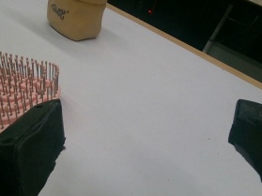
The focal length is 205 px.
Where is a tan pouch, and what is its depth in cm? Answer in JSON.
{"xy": [77, 8], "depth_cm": 27.3}
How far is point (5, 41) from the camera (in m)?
0.248
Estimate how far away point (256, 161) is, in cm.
8.0
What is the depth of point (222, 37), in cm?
157.2
